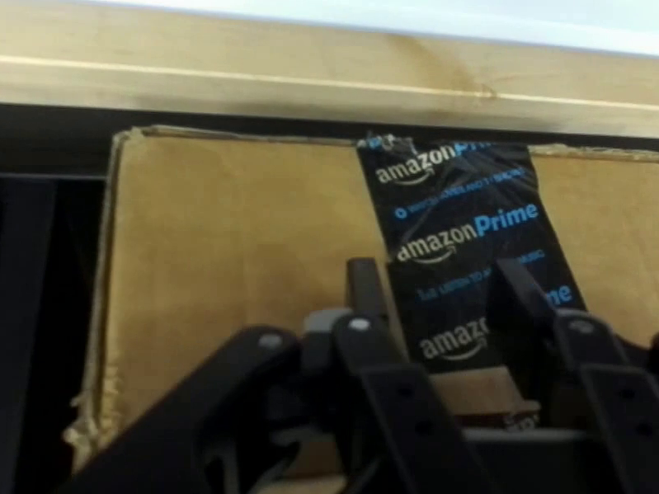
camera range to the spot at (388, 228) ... 203 millimeters
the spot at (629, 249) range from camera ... 218 millimeters
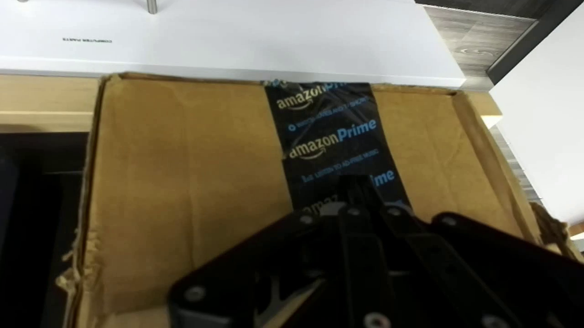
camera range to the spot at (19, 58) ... 258 millimeters
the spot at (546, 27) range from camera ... 1466 millimeters
